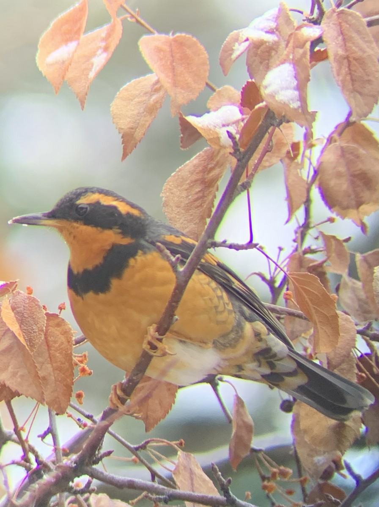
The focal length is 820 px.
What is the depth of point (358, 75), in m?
0.328
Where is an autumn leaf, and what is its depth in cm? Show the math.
Location: (56, 362)
Opposite edges: (54, 314), (57, 413)
Size in the image = √((57 − 54)² + (413 − 314)²) = 99 px
Actual size ≈ 4.6 cm
Distance = focal length × actual size ÷ size in the image = 820 × 4.6 ÷ 99 = 38.1 cm
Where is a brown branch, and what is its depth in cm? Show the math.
Location: (199, 249)
Opposite edges: (126, 395), (270, 111)
Size in the image = √((270 − 126)² + (395 − 111)²) = 318 px
Actual size ≈ 13.8 cm
Distance = focal length × actual size ÷ size in the image = 820 × 13.8 ÷ 318 = 35.6 cm
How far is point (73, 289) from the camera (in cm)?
48.9
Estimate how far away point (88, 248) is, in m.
0.485
